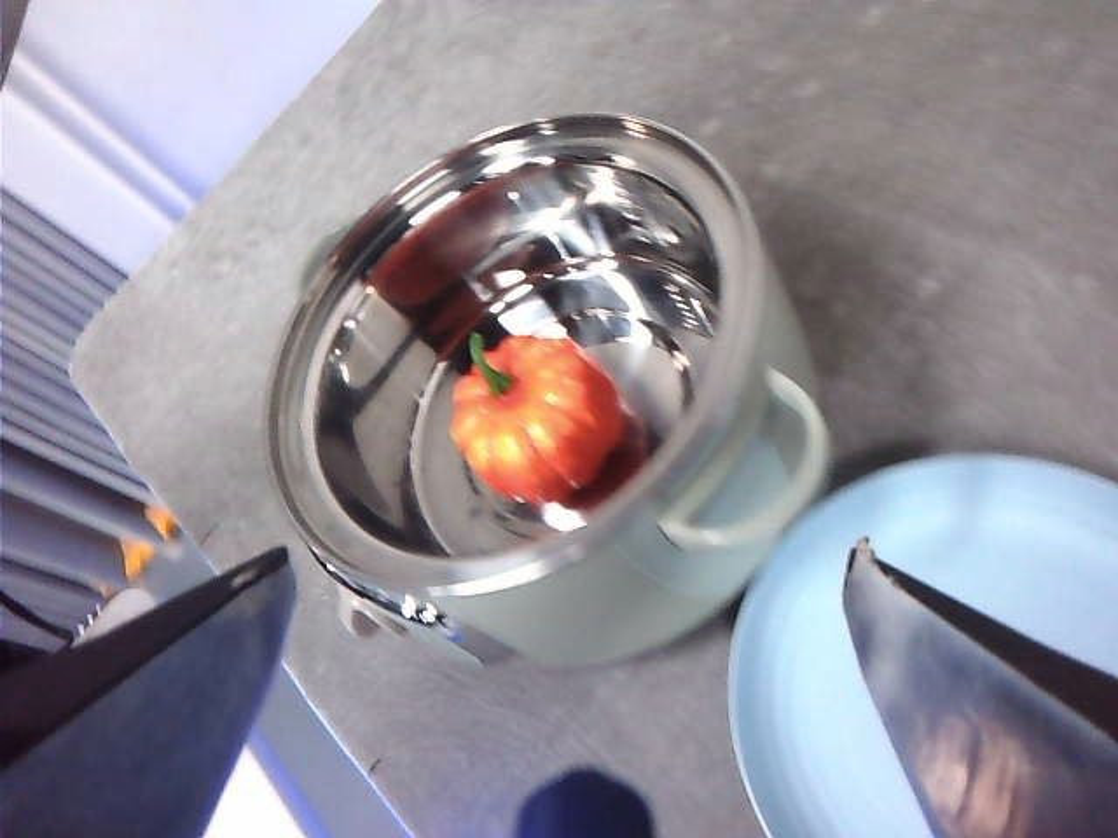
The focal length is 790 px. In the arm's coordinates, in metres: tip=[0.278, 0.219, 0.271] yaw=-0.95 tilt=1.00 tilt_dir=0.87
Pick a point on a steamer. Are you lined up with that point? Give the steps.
Steamer: at (699, 542)
Where the gripper would land, going straight down: (777, 787)
Gap right in the image ≈ -0.003 m
Gap up in the image ≈ 0.064 m
Image right, in the arm's axes = (cos(yaw), sin(yaw)) = (cos(-0.95), sin(-0.95)) = (0.582, -0.813)
Image up, in the arm's axes = (-sin(yaw), cos(yaw)) = (0.813, 0.582)
Move = gap right * image right + gap up * image up = -0.003 * (0.582, -0.813) + 0.064 * (0.813, 0.582) = (0.050, 0.040) m
New position = tip + move = (0.278, 0.219) + (0.050, 0.040) = (0.328, 0.259) m
Length of the move = sqrt(0.050^2 + 0.040^2) = 0.064 m
Lined up (within 0.02 m)? 0.064 >= 0.02, so no
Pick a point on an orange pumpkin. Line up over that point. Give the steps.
Orange pumpkin: at (537, 419)
Where the gripper would land, going straight down: (777, 787)
Gap right in the image ≈ -0.073 m
Gap up in the image ≈ 0.140 m
Image right, in the arm's axes = (cos(yaw), sin(yaw)) = (cos(-0.95), sin(-0.95)) = (0.582, -0.813)
Image up, in the arm's axes = (-sin(yaw), cos(yaw)) = (0.813, 0.582)
Move = gap right * image right + gap up * image up = -0.073 * (0.582, -0.813) + 0.140 * (0.813, 0.582) = (0.071, 0.141) m
New position = tip + move = (0.278, 0.219) + (0.071, 0.141) = (0.349, 0.360) m
Length of the move = sqrt(0.071^2 + 0.141^2) = 0.158 m
Lined up before moving (within 0.02 m)? 0.158 >= 0.02, so no
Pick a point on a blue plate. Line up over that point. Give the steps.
Blue plate: at (1014, 549)
Where the gripper would land, going straight down: (777, 787)
Gap right in the image ≈ 0.112 m
Gap up in the image ≈ 0.088 m
Image right, in the arm's axes = (cos(yaw), sin(yaw)) = (cos(-0.95), sin(-0.95)) = (0.582, -0.813)
Image up, in the arm's axes = (-sin(yaw), cos(yaw)) = (0.813, 0.582)
Move = gap right * image right + gap up * image up = 0.112 * (0.582, -0.813) + 0.088 * (0.813, 0.582) = (0.137, -0.040) m
New position = tip + move = (0.278, 0.219) + (0.137, -0.040) = (0.415, 0.179) m
Length of the move = sqrt(0.137^2 + (-0.040)^2) = 0.143 m
Lined up before moving (within 0.02 m)? 0.143 >= 0.02, so no
